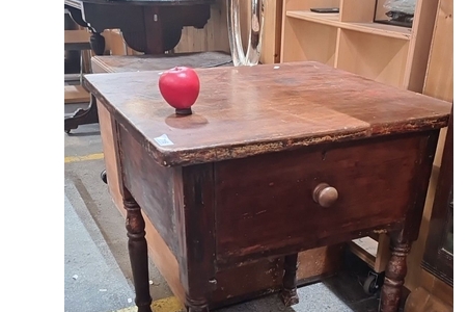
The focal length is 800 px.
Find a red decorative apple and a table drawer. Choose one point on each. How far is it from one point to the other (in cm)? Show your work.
Red decorative apple: at (180, 88), depth ≈ 152.0 cm
Table drawer: at (294, 207), depth ≈ 156.7 cm
Gap across the image ≈ 31.4 cm
Depth gap = 156.7 - 152.0 = 4.7 cm
Straight-line distance = sqrt(gap across the image^2 + depth gap^2) = sqrt(31.4^2 + 4.7^2) = 31.7 cm
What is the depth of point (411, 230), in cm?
175.6
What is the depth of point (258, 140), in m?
1.440
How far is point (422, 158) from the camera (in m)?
1.668
